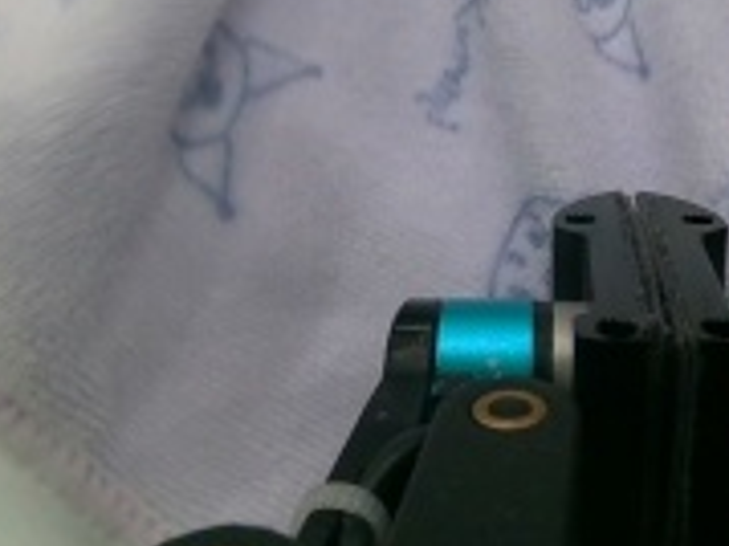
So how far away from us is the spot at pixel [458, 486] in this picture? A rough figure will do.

7 cm or so.

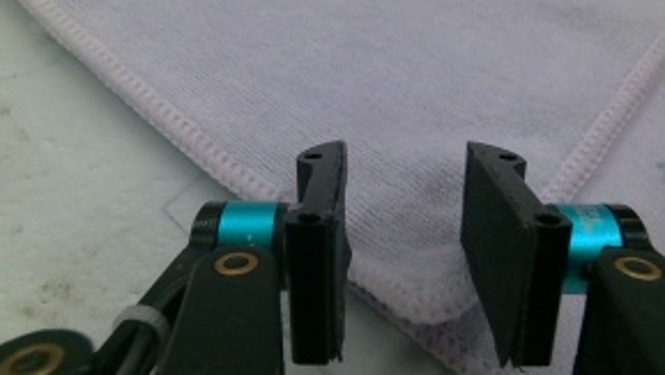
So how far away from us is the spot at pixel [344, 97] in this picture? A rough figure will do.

12 cm or so.

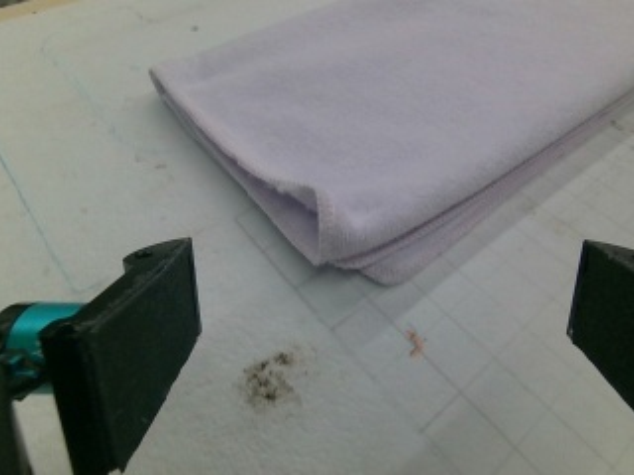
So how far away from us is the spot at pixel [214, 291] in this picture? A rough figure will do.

18 cm or so.

